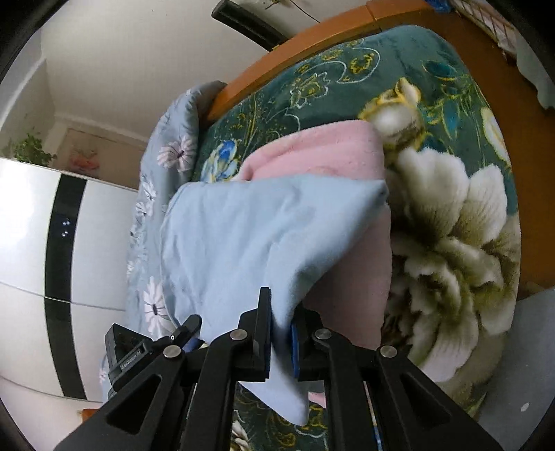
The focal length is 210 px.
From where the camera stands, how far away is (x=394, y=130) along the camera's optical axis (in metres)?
0.177

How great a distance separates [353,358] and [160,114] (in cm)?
301.2

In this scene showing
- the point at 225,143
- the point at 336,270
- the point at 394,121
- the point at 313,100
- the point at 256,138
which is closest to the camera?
the point at 336,270

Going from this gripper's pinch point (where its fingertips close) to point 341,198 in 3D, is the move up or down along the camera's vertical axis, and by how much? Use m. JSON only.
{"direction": "up", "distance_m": 0.060}

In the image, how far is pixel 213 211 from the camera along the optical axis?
0.208m

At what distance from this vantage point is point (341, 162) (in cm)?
15.2

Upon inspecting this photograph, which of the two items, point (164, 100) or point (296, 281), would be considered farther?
point (164, 100)

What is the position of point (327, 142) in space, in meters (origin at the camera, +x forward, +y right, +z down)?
(0.161, 0.042, -0.080)

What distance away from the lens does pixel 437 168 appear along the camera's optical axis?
145 mm

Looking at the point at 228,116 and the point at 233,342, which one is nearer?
the point at 233,342

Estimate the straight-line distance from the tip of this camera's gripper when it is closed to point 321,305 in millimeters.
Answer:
29

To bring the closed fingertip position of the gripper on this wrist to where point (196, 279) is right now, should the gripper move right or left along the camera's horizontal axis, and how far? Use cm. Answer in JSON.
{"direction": "left", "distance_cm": 9.2}

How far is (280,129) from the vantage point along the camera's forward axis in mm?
304

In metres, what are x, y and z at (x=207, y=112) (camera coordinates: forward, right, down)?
(0.589, -0.229, -0.415)

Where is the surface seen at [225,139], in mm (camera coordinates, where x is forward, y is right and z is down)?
(449, -119, -231)

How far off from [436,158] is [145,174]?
2.838 ft

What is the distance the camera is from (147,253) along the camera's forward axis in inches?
23.23

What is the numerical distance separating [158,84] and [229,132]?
200.0cm

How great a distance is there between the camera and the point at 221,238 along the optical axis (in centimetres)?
19.9

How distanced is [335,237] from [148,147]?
85.3cm

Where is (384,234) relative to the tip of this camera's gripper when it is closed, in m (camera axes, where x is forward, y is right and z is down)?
(0.004, 0.072, -0.039)

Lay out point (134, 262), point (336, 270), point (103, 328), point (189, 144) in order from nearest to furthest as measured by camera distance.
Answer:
point (336, 270) < point (189, 144) < point (134, 262) < point (103, 328)

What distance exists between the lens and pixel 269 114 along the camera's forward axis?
334 mm

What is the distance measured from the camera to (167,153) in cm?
54.5

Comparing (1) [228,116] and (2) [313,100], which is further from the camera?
(1) [228,116]

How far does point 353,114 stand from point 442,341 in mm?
257

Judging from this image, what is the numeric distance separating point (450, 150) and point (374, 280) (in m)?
0.146
